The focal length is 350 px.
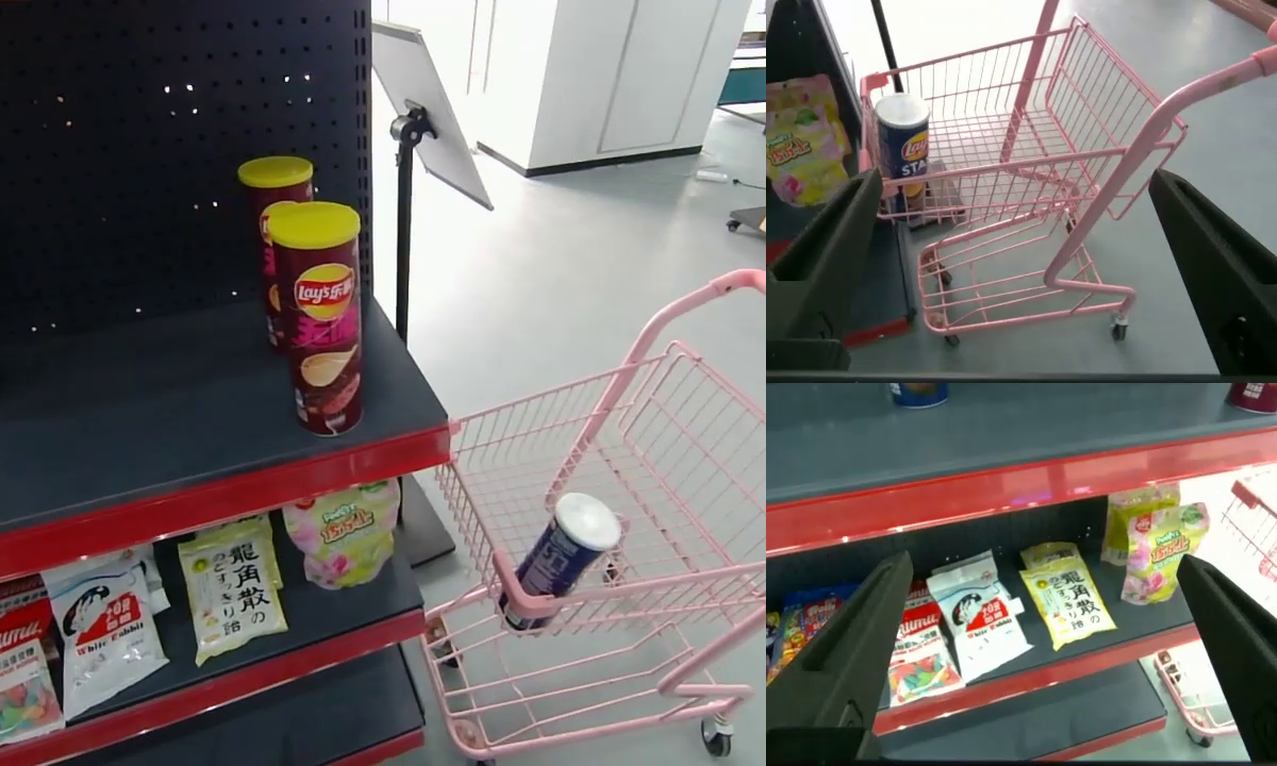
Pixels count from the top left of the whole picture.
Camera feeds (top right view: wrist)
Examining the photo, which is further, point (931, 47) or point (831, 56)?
point (931, 47)

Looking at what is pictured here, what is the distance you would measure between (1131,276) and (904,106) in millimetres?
997

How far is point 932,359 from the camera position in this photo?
98.7 cm

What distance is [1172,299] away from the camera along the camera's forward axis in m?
1.16

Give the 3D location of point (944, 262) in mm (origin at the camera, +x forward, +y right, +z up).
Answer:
(1172, -267, -243)

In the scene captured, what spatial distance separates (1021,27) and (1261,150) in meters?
1.50

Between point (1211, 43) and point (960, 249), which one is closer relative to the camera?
point (960, 249)

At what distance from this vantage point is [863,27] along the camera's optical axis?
196.1cm

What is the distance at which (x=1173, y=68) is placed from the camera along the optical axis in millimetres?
2153

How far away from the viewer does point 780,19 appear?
61.9 centimetres

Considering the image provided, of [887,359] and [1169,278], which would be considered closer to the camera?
[887,359]

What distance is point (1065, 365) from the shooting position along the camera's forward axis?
1010mm

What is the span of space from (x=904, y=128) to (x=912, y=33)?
1.97m

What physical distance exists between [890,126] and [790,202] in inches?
16.80

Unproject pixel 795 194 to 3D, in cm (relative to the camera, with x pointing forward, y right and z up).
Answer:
(65.5, -45.4, -0.6)

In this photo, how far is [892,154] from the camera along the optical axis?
447 mm

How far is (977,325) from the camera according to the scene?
0.93 metres
